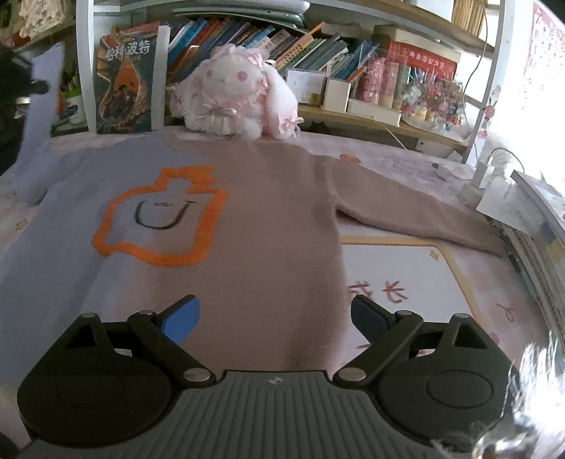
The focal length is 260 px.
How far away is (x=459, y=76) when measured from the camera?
45.6 centimetres

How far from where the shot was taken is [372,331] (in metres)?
0.10

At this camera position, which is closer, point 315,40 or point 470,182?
point 470,182

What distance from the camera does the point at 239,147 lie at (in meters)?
0.40

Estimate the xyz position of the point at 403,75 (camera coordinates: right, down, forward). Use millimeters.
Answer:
(296, -365, 466)

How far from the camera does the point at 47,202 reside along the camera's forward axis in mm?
269

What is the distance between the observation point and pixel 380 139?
56.6 cm

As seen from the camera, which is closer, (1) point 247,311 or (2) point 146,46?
(1) point 247,311

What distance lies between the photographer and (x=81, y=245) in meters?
0.22

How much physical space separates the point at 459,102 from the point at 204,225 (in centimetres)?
63.9

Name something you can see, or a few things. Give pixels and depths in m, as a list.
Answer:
- lilac sweater (268,219): 0.272 m
- bookshelf (303,39): 0.448 m
- pink table mat (406,268): 0.249 m
- orange outline design (159,219): 0.258 m

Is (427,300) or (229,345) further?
(427,300)

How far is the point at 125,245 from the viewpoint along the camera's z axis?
22.4 cm

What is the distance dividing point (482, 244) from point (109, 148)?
611mm

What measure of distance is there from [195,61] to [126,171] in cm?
32.6

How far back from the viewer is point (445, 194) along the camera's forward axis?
0.39 meters

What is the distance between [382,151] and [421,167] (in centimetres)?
8.6

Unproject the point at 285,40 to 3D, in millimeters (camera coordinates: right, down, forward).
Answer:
(27, -423, 457)
